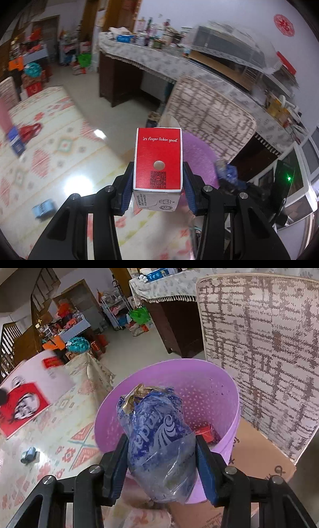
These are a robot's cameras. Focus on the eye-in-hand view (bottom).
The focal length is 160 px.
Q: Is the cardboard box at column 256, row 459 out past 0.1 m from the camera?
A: yes
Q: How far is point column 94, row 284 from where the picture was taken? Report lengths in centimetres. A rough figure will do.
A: roughly 368 cm
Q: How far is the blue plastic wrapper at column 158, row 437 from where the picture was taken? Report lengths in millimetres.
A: roughly 94 mm
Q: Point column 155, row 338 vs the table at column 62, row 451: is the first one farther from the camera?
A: yes
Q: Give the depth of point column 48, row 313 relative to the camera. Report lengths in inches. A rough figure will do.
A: roughly 101 in
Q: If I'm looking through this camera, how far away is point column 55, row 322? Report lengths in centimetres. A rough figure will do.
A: roughly 260 cm
